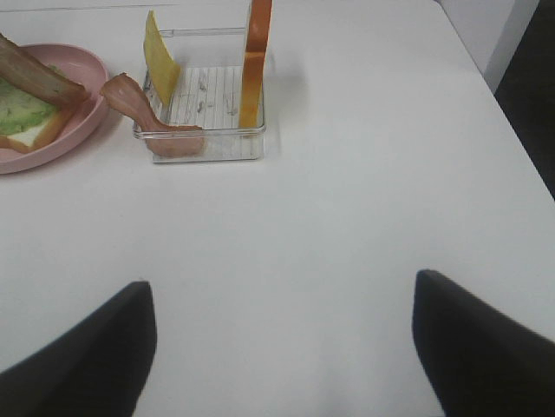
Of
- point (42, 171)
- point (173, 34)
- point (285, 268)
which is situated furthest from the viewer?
point (173, 34)

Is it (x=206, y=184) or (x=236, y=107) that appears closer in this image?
(x=206, y=184)

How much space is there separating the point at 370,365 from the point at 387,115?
29.0cm

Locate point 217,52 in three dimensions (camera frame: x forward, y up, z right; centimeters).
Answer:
(56.0, 18.0, -7.8)

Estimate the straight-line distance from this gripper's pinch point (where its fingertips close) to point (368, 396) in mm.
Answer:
238

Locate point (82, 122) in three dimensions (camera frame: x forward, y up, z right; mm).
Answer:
(460, 73, -205)

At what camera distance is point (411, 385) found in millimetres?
322

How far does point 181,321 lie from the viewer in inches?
13.92

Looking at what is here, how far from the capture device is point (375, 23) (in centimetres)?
63.0

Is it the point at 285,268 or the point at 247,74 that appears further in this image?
the point at 247,74

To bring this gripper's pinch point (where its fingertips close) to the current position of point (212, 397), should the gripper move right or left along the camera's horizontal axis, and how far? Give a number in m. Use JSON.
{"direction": "left", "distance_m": 0.048}

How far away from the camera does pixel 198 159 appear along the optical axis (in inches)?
18.13

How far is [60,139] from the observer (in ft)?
1.46

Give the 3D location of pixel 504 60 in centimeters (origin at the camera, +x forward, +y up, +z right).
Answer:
(53.8, 16.2, 27.8)

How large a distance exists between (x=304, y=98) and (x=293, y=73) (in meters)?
0.05

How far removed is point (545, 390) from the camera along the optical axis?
0.07 meters

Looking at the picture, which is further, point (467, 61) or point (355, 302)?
point (467, 61)

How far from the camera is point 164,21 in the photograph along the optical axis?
25.10 inches

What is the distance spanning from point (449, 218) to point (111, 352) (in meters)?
0.38

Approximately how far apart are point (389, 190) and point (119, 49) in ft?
1.35

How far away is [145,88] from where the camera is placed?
1.571 ft

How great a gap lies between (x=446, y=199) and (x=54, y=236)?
0.38m

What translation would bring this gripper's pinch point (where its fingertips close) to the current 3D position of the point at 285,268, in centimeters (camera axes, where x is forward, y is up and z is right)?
(26.2, -3.6, 0.7)

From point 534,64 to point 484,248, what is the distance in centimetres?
155.4

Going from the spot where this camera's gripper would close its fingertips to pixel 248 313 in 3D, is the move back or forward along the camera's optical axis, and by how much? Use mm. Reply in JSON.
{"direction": "forward", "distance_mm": 237}

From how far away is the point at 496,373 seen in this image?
0.265 ft

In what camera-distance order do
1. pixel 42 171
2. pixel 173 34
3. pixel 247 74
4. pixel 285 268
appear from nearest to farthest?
pixel 285 268 < pixel 247 74 < pixel 42 171 < pixel 173 34
